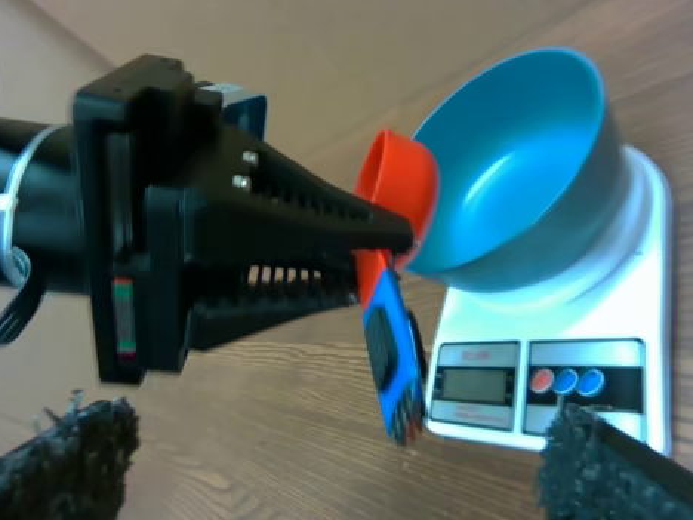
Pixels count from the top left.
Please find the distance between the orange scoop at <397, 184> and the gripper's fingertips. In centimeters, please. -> 11.0 centimeters
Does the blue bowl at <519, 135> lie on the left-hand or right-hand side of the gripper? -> right
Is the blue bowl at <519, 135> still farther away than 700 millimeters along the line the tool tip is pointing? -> no
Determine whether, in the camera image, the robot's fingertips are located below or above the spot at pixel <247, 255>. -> below
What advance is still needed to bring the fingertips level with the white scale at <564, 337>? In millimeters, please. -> 165 millimeters
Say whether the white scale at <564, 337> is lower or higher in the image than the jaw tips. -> higher
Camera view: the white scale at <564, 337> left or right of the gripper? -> right
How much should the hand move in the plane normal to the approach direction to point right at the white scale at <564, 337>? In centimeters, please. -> 12.8 centimeters right, then 9.2 centimeters down
